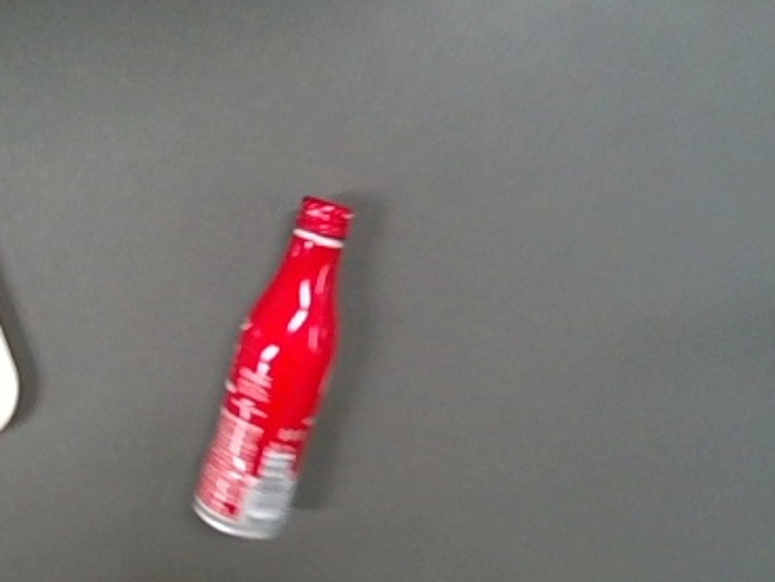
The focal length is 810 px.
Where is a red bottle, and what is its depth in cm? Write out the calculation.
Position in the image: (288, 335)
Edges: (233, 534), (326, 200)
Apparent size = sqrt((326 - 233)^2 + (534 - 200)^2) = 347 px
True size: about 18.4 cm
Distance = focal length * true size / apparent size = 810 * 18.4 / 347 = 43.0 cm
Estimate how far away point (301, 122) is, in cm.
43.3
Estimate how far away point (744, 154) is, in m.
0.43
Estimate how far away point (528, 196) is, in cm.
43.7
